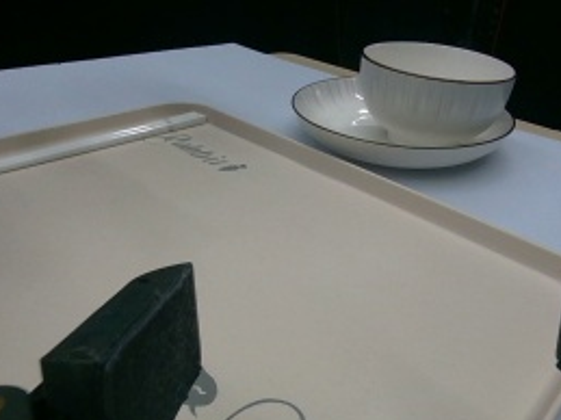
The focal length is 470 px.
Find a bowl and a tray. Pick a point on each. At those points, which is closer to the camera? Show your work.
Bowl: at (434, 87), depth ≈ 30.8 cm
Tray: at (369, 410), depth ≈ 17.6 cm
Depths: 17.6 < 30.8
Closer: tray
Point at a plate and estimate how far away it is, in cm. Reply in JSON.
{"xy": [328, 105], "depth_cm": 41.5}
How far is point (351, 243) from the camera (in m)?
0.267
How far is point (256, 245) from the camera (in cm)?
26.1
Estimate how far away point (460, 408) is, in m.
0.179
